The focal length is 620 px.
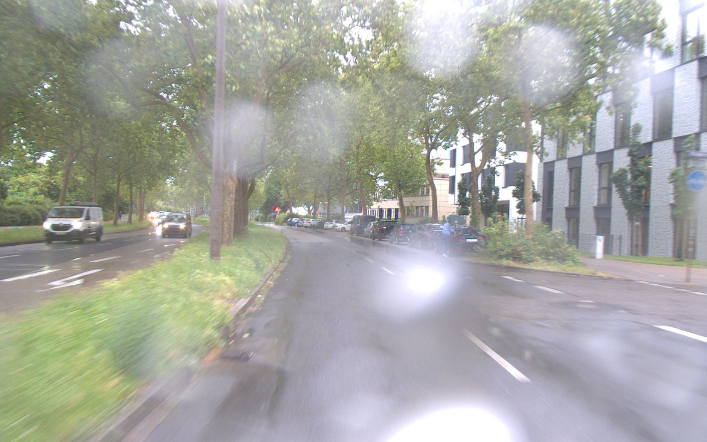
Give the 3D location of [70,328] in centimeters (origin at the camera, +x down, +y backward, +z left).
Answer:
(98, -601, 272)

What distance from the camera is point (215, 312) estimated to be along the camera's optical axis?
8.20 metres

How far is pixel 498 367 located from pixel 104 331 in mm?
3986

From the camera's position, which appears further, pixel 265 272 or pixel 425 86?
pixel 425 86

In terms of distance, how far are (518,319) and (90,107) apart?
32420 millimetres

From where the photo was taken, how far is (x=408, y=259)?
41315 millimetres

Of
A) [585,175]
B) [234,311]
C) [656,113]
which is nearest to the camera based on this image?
[234,311]

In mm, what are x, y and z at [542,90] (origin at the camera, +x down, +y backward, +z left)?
(-5563, -27653, -8466)

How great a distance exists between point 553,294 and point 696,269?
37.4 feet

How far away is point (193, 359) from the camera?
252 inches

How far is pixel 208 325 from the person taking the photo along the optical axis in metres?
7.40

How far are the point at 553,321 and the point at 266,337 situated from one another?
4.79 m

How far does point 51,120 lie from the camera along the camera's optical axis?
41.8 meters

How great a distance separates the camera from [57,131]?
1670 inches

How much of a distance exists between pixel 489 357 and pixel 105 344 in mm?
4117

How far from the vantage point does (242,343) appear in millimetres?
7871

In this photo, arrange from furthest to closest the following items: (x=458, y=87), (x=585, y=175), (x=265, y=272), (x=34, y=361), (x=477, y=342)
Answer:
(x=585, y=175) → (x=458, y=87) → (x=265, y=272) → (x=477, y=342) → (x=34, y=361)

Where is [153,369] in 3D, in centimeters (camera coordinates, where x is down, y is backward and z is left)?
(126, -556, 177)

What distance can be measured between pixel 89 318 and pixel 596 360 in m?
5.60

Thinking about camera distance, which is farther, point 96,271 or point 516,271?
point 516,271

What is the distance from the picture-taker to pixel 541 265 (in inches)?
834

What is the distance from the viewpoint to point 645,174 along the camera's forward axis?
31581mm
